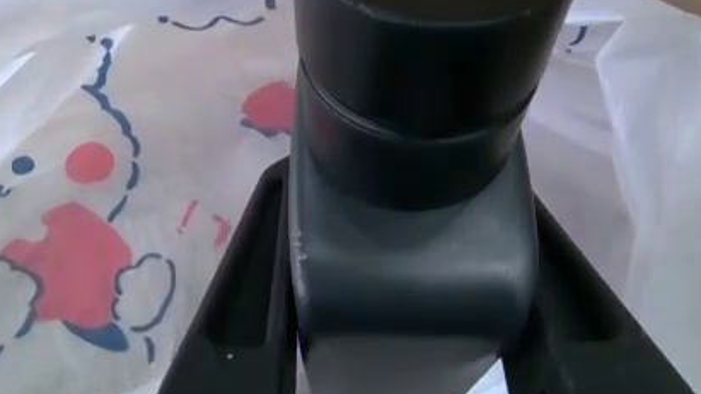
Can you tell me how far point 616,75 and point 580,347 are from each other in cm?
11.2

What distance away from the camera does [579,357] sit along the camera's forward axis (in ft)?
0.262

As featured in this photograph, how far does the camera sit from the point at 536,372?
87 mm

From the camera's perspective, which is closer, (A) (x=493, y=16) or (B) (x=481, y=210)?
(A) (x=493, y=16)

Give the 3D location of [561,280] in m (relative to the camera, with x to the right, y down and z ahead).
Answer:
(0.036, 0.014, 0.096)

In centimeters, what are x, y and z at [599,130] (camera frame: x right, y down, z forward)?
(7.7, -2.1, 17.5)

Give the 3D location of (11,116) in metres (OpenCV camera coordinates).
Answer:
(-0.116, -0.027, 0.188)

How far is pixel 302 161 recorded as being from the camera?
8.8 cm

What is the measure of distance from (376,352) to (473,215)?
0.029 m

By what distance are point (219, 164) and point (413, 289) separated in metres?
0.151

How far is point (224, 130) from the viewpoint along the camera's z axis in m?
0.224

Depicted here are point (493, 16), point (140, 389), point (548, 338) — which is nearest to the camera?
point (493, 16)

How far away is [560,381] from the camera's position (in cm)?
7.8

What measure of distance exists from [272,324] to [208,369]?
0.040ft

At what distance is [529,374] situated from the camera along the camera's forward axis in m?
0.090

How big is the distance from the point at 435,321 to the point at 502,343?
0.013 meters

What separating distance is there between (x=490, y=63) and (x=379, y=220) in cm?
3.2

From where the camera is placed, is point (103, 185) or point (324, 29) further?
point (103, 185)

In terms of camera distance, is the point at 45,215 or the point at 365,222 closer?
the point at 365,222

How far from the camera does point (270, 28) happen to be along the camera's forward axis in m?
0.219

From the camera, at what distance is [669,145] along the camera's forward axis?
0.150 m

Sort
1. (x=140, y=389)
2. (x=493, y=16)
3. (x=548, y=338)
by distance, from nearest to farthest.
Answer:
1. (x=493, y=16)
2. (x=548, y=338)
3. (x=140, y=389)

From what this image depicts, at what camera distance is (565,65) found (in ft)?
0.602
